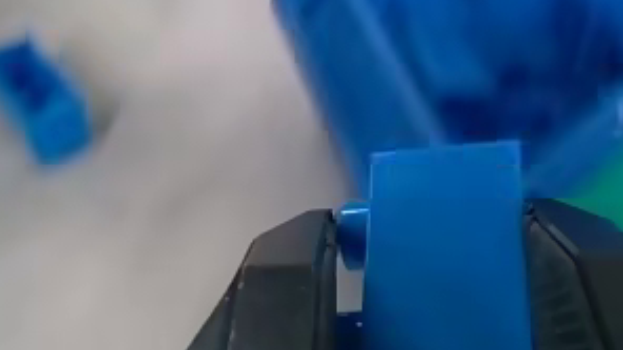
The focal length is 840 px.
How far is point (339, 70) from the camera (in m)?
0.223
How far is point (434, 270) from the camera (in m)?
0.093
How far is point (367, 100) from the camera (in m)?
0.211
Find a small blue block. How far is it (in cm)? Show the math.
Location: (38, 100)
Edge pixels: (7, 122), (67, 76)
Size in the image = sqrt((67 - 7)**2 + (122 - 76)**2) = 76 px
True size ~ 2.2 cm
Depth = focal length * true size / size in the image = 840 * 2.2 / 76 = 24.3 cm
